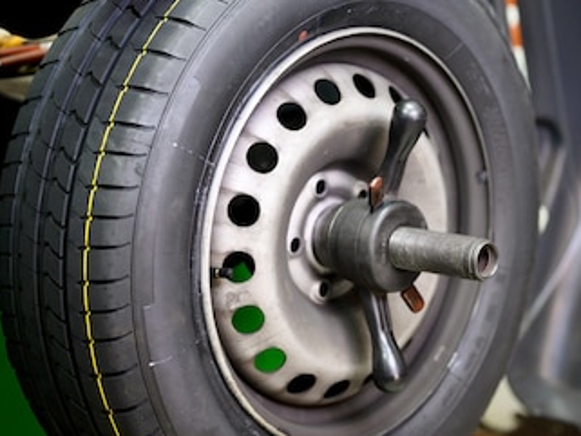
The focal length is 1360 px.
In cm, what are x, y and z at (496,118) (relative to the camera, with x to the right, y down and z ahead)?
(24, -11, 154)

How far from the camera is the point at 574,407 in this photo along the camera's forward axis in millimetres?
2045

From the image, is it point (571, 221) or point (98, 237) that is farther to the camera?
point (571, 221)

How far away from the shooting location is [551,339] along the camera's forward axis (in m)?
2.15

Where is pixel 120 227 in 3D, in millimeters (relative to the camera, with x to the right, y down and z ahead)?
(-152, 8, 1235)

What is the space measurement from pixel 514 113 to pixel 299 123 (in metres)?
0.28

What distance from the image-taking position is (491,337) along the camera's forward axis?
1.58 m

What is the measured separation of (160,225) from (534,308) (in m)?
1.06

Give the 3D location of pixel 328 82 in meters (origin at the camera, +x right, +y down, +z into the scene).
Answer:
(0.04, -0.14, 1.44)

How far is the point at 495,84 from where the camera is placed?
1524mm

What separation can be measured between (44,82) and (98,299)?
25cm

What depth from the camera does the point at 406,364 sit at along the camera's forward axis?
4.86 ft

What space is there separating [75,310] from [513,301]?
575mm

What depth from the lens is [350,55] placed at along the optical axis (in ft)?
4.78

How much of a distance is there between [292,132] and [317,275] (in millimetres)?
160

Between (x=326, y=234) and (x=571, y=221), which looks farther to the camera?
(x=571, y=221)

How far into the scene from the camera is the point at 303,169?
1.39 meters

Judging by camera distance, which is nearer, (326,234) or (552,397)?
(326,234)

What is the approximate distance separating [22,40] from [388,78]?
0.66 m

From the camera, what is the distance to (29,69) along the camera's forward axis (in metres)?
1.80

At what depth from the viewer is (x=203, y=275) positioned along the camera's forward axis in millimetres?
1296
